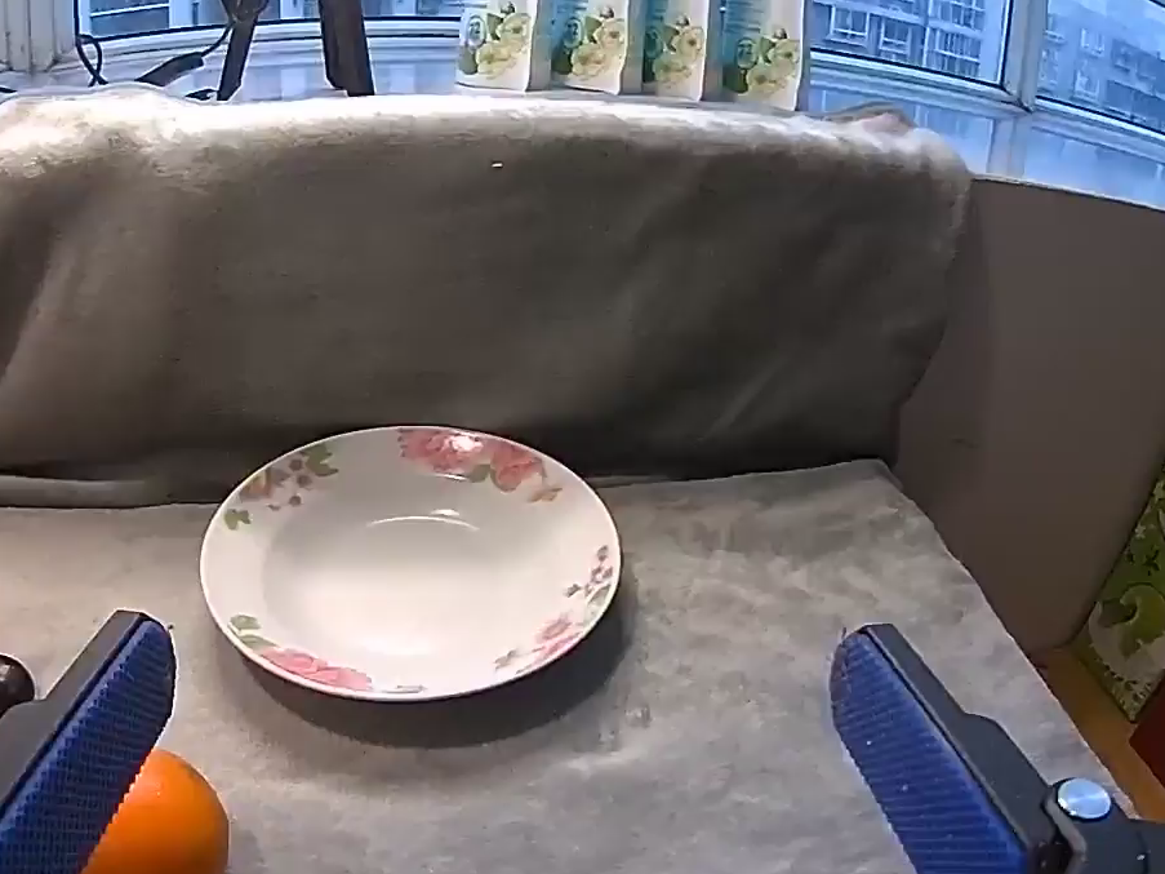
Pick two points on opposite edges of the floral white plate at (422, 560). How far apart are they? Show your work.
True span: about 18.0 cm
Edges: (200, 562), (619, 562)
Span in the image = 619 - 200 = 419 px
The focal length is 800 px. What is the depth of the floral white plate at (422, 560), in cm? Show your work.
Depth = focal length * true span / span in the image = 800 * 18.0 / 419 = 34.4 cm
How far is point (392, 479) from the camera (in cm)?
39.9
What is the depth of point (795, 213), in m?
0.375
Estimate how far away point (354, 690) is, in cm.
26.3
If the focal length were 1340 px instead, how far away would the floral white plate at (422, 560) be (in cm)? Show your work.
Depth = focal length * true span / span in the image = 1340 * 18.0 / 419 = 57.6 cm
